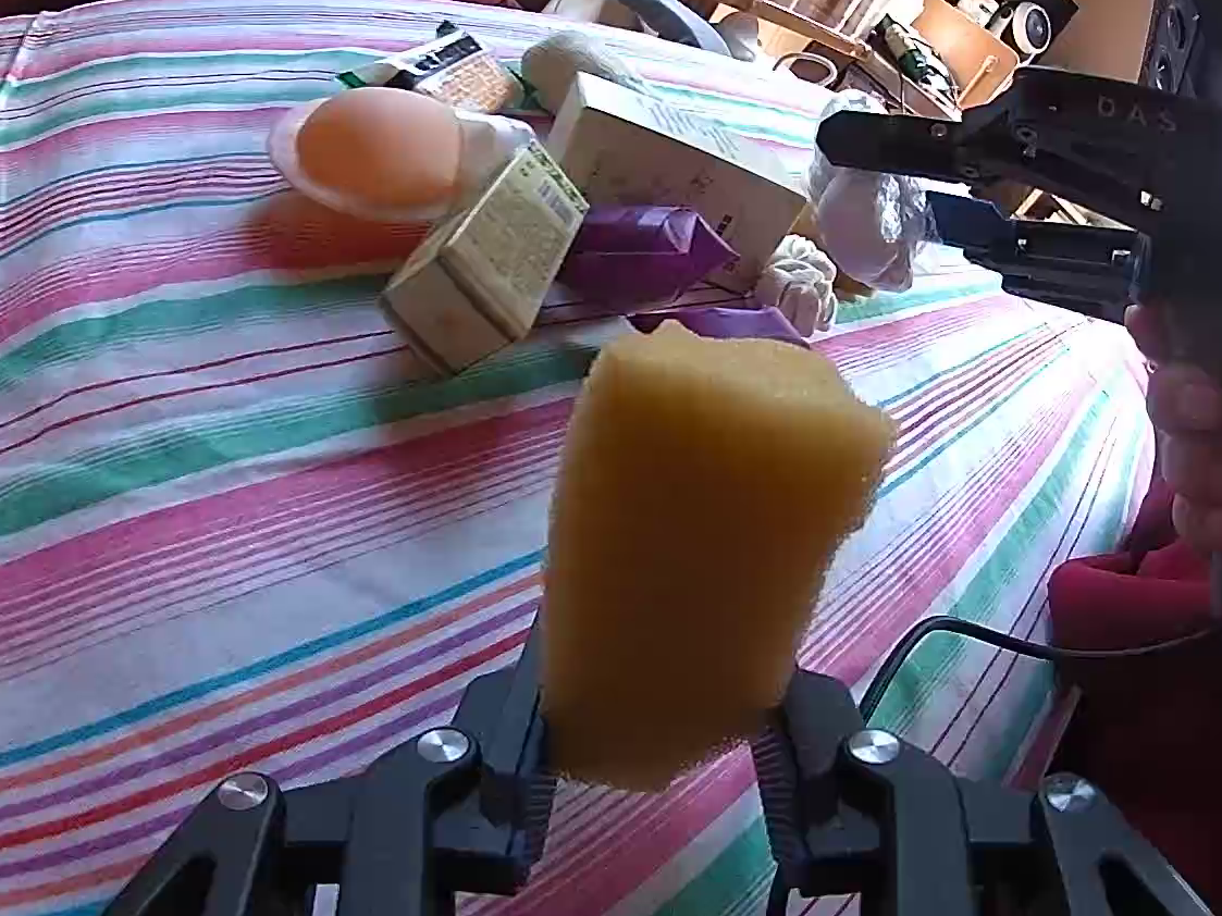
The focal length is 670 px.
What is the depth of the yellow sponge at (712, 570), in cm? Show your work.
Real size ≈ 3.4 cm
Edges: (550, 516), (815, 605)
Size in pixels = √((815 - 550)² + (605 - 516)²) = 280 px
Depth = focal length · real size / size in pixels = 670 · 3.4 / 280 = 8.1 cm
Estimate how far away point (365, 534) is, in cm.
13.5
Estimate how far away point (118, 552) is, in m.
0.103
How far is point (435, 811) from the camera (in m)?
0.068
